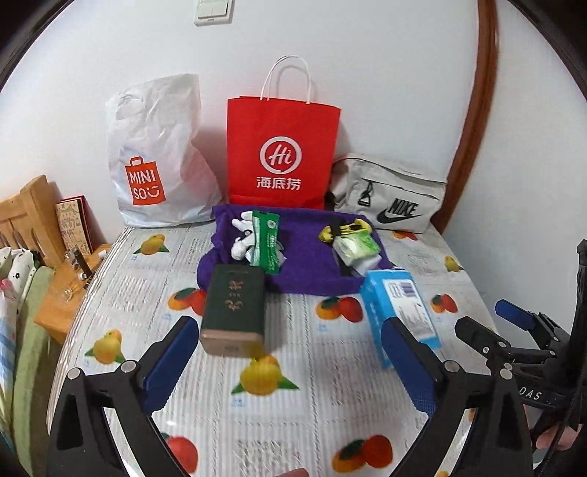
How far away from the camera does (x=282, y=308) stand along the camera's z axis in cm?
35.4

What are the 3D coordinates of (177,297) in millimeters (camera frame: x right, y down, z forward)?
(-187, 70, 339)

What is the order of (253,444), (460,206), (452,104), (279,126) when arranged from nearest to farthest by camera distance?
(253,444)
(279,126)
(452,104)
(460,206)

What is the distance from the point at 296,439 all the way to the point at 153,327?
0.259 metres

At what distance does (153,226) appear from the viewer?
0.445m

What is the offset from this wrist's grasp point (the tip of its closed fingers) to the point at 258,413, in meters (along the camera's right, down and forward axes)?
(-0.038, 0.162, 0.098)

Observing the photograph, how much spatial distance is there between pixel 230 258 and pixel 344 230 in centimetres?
23.1

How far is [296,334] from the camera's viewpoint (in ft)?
1.062

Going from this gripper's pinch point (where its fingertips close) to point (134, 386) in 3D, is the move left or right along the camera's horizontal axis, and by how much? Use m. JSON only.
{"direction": "left", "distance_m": 0.055}

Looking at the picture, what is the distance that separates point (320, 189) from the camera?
494 mm

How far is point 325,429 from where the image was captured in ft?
0.720

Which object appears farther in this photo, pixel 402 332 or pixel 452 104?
pixel 452 104

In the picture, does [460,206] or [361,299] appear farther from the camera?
[460,206]

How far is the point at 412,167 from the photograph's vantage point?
20.73 inches

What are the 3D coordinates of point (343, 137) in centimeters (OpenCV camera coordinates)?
(14.5, -31.6, 53.3)

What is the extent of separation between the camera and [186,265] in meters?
0.392

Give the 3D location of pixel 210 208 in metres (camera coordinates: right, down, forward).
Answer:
(-0.178, -0.102, 0.473)

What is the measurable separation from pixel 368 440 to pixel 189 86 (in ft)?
1.994

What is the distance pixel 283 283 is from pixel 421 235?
0.472m

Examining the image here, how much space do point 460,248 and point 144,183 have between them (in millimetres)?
936

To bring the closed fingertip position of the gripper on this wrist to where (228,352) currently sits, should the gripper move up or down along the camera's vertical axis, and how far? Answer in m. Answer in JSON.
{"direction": "down", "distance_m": 0.094}

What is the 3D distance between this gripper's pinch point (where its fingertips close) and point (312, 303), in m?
0.245

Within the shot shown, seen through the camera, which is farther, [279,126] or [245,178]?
[245,178]

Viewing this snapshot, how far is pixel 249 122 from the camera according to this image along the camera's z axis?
384mm

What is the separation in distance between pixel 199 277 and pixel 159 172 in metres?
0.210

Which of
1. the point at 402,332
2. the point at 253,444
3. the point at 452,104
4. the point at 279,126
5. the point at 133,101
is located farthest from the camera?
the point at 452,104

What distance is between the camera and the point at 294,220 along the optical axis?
0.516m
